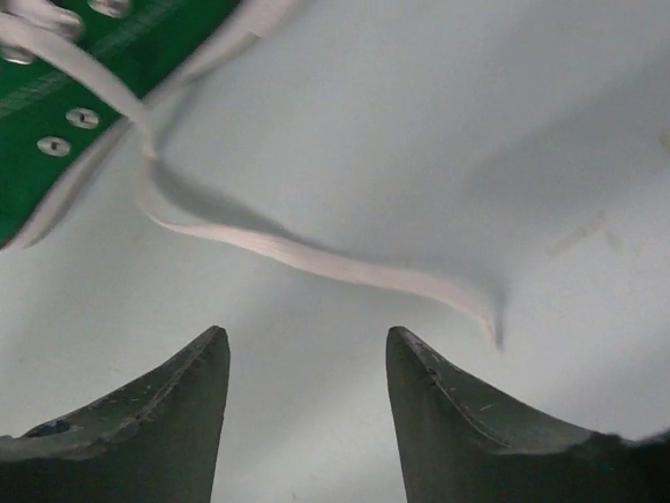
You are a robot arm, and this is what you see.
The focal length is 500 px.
### Is the shoe at pixel column 10, row 144 less than 0.09 m away from the gripper tips or not?
No

